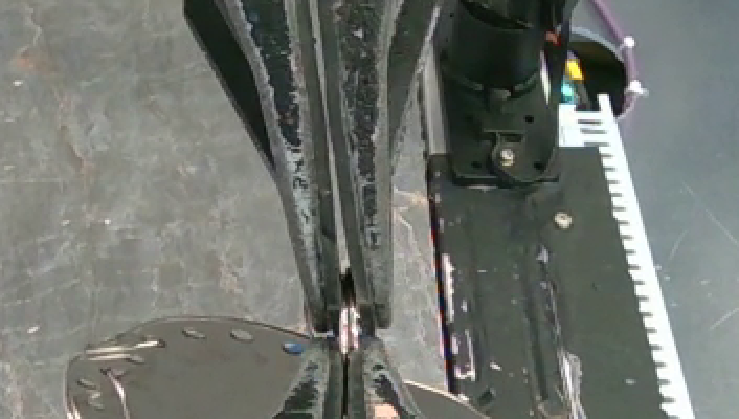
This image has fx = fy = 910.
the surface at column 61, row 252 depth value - 51.7 cm
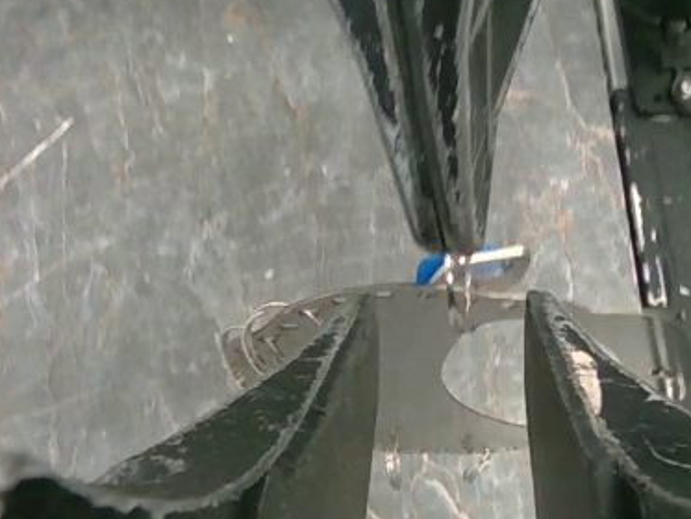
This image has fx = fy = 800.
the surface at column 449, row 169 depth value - 14.1 cm
